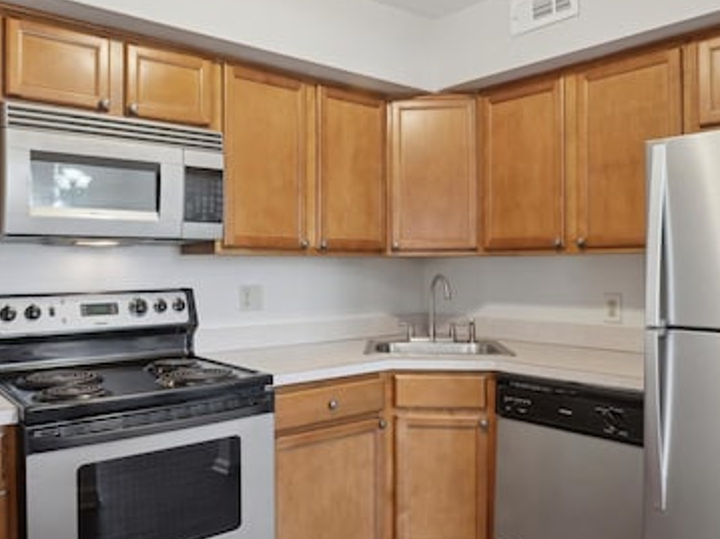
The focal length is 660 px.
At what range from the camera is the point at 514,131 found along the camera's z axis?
3055mm

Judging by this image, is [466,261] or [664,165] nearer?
[664,165]

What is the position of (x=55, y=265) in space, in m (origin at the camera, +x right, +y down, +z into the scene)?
(-1.17, -0.02, 2.45)

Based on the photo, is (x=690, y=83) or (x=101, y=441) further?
(x=690, y=83)

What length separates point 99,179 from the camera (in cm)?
222

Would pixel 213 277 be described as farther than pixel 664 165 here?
Yes

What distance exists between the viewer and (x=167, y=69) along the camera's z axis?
2.44m

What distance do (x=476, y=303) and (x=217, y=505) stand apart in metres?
1.89

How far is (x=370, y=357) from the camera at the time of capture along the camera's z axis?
276cm

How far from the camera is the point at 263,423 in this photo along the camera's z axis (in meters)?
2.26

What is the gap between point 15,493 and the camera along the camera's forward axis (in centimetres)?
178

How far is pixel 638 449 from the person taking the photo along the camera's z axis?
227 centimetres

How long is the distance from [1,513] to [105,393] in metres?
0.42

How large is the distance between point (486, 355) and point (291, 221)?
40.6 inches

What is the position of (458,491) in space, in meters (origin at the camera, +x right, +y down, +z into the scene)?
(0.40, 0.92, 2.78)

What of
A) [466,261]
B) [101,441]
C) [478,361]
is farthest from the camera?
[466,261]

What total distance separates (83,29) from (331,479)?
1903mm

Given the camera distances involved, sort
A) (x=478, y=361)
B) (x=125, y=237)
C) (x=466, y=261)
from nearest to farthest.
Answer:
(x=125, y=237) < (x=478, y=361) < (x=466, y=261)

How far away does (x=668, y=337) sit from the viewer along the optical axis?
2.03 meters

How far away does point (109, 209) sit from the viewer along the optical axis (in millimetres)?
2245

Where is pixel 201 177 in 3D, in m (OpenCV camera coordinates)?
(-0.60, -0.35, 2.45)

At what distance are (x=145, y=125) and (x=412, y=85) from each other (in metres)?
1.36

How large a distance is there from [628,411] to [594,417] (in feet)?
0.42
